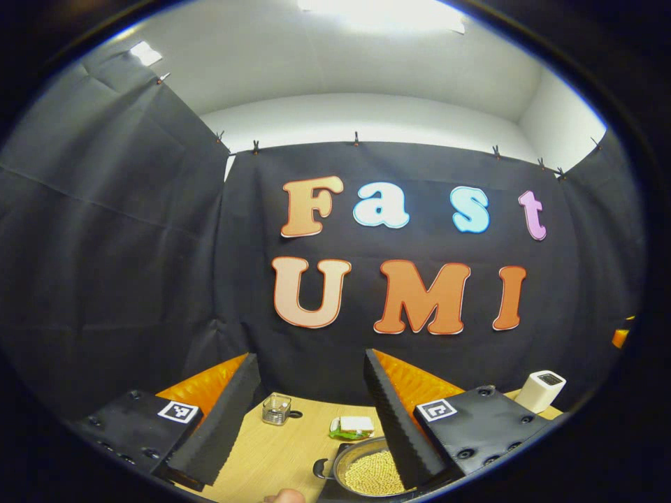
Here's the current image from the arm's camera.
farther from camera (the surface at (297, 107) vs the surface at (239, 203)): the surface at (297, 107)
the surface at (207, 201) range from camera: 969 mm
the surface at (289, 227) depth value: 1016 mm
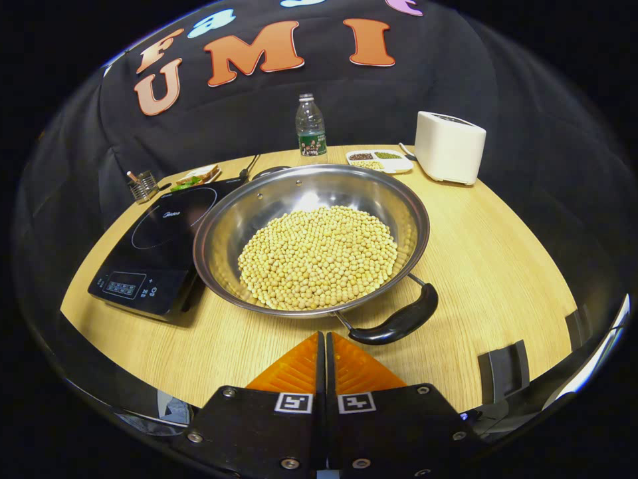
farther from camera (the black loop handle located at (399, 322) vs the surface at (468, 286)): the surface at (468, 286)
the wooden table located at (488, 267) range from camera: 214 mm
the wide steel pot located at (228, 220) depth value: 267 mm
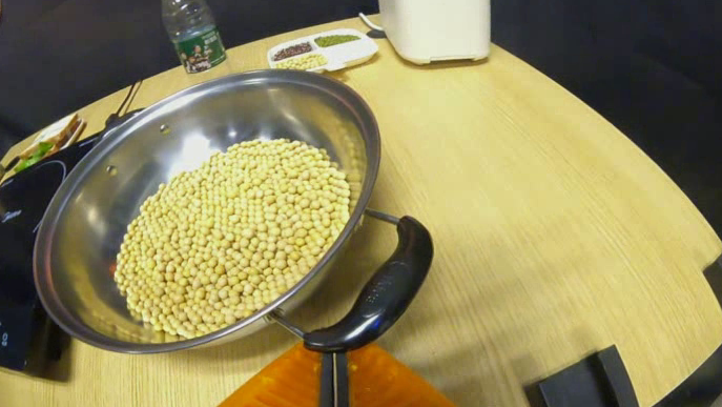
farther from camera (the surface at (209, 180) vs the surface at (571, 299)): the surface at (209, 180)
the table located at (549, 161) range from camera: 248 mm
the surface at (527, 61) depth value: 711 mm
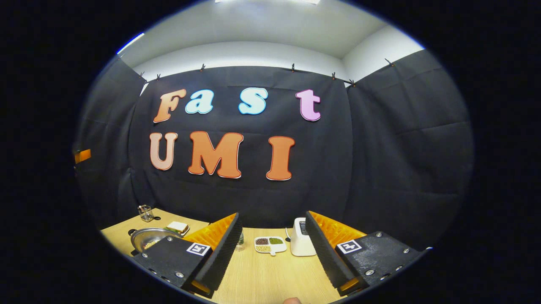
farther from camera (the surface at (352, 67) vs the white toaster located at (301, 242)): the surface at (352, 67)
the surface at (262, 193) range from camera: 819 mm
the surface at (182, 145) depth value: 789 mm
